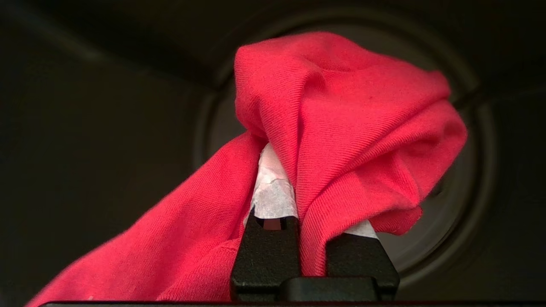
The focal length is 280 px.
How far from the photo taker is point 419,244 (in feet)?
1.893
